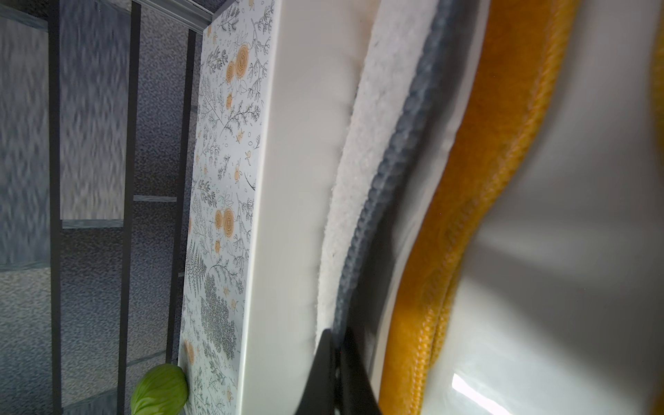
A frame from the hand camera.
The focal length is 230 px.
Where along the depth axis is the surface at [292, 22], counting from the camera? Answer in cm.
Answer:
10 cm, roughly.
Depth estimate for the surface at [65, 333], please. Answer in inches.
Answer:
Depth: 17 in.
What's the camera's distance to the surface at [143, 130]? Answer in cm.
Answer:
It's 44 cm away.
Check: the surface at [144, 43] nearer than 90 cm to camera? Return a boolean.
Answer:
true
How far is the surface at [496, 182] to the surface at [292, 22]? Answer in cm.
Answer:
About 11 cm, straight-line.
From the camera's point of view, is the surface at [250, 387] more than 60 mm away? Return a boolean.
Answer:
true
